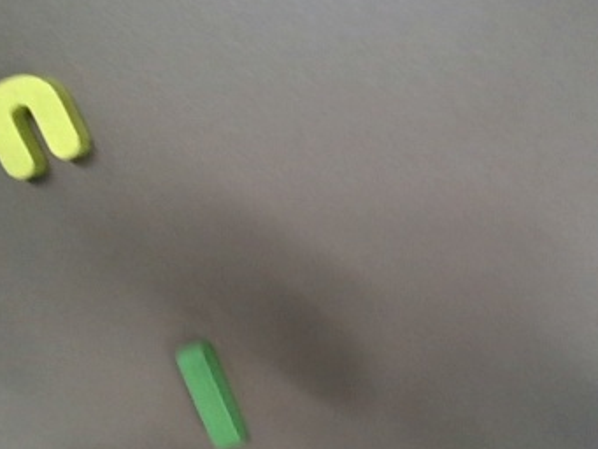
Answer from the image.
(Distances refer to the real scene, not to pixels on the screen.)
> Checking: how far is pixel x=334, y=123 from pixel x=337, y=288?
0.046m
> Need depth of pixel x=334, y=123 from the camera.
0.184m
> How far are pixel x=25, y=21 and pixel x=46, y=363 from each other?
0.097m
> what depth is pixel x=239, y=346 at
0.197m
